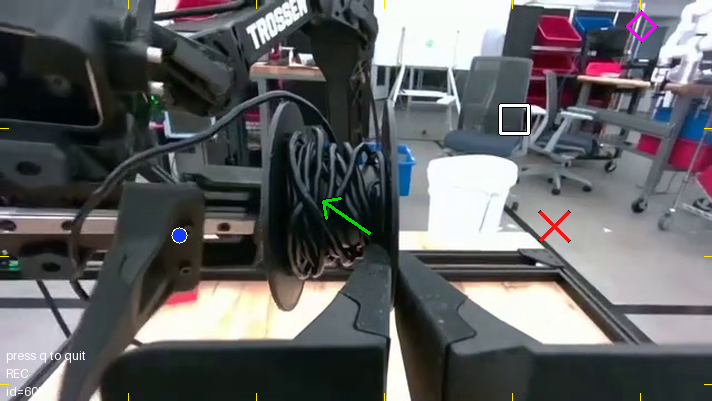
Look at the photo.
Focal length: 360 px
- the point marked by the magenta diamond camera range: 13 feet
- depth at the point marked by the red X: 8 feet
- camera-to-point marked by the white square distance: 9 feet
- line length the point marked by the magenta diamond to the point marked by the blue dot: 18 feet
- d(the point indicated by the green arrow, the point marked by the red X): 9 feet
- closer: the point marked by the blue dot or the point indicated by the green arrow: the point indicated by the green arrow
